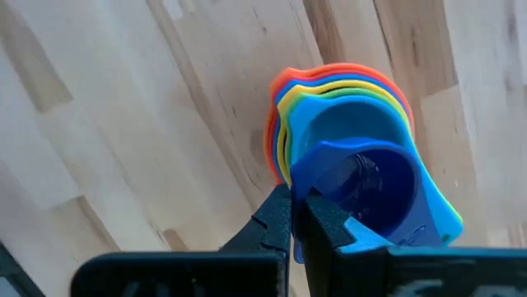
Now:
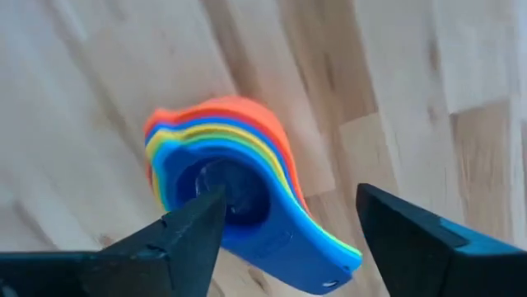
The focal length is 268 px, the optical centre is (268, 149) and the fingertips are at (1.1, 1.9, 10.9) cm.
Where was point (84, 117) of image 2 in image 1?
[167, 100]
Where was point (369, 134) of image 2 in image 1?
[447, 108]
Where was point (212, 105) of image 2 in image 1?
[340, 64]
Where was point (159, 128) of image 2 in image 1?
[293, 84]
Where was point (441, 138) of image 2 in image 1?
[517, 108]
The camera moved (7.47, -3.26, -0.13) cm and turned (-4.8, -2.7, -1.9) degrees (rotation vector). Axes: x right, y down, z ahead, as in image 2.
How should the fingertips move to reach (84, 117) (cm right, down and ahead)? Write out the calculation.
In image 1: (167, 100)
Lens distortion: small
With the camera's turn undone = (167, 100) rotated by (4.8, 2.7, 1.9) degrees = (181, 74)
Disparity in x = 181 - 84 = 97 px
Pixels from centre = 181 - 268 = -87 px
Depth = (focal length × move right - pixels from centre × move ahead) / disparity = (268 × 7.47 - (-87) × (-0.13)) / 97 = (2001.96 - 11.31) / 97 = 1990.65 / 97 = 20.5 cm
Right of the camera ≈ -14.3 cm
Down from the camera ≈ -2.5 cm
From the fingertips = (right, down, depth) - fingertips = (-14.3, -2.5, 20.5) - (1.1, 1.9, 10.9) = (-15.4, -4.4, 9.6) cm
Is that point where the fingertips would close? no
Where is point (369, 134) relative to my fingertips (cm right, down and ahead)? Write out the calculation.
In image 1: (447, 108)
Lens distortion: small
With the camera's turn undone = (447, 108) rotated by (4.8, 2.7, 1.9) degrees = (471, 89)
Disparity in x = 471 - 369 = 102 px
Pixels from centre = 471 - 268 = 203 px
Depth = (focal length × move right - pixels from centre × move ahead) / disparity = (268 × 7.47 - 203 × (-0.13)) / 102 = (2001.96 - (-26.39)) / 102 = 2028.35 / 102 = 19.9 cm
Right of the camera = (x - centre x) × depth / focal length = (369 - 268) × 19.9 / 268 = 7.5 cm
Down from the camera = (y - centre y) × depth / focal length = (134 - 149) × 19.9 / 268 = -1.1 cm
From the fingertips = (right, down, depth) - fingertips = (7.5, -1.1, 19.9) - (1.1, 1.9, 10.9) = (6.4, -3.0, 9.0) cm
Is that point where the fingertips would close? no
